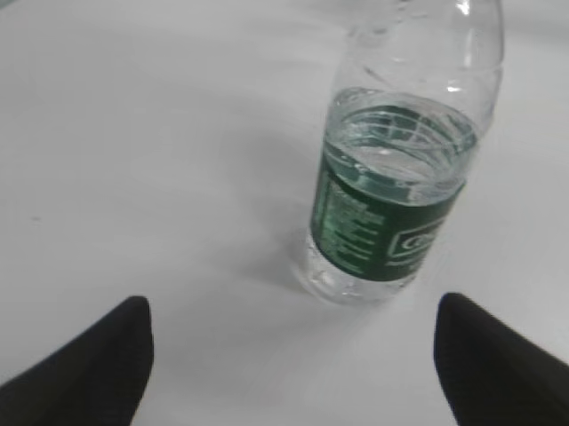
Which one is closer to the lens, the spot at pixel (494, 36) or the spot at pixel (371, 395), in this image? The spot at pixel (371, 395).
Estimate depth: the spot at pixel (545, 108). 36.5 centimeters.
Answer this for the image: the spot at pixel (524, 42) closer to the camera than the spot at pixel (309, 155)? No.
I want to know how far the spot at pixel (346, 36) is from the camera. 42.5 centimeters.
What distance separates the spot at pixel (194, 23) from the camera? 42.2 centimeters.
How long would a straight line from the spot at pixel (346, 36) to the spot at pixel (494, 36) be? 15.3 centimeters.
Compute the norm of the vector from the spot at pixel (309, 155) to the spot at pixel (194, 23). 20.9 centimeters.
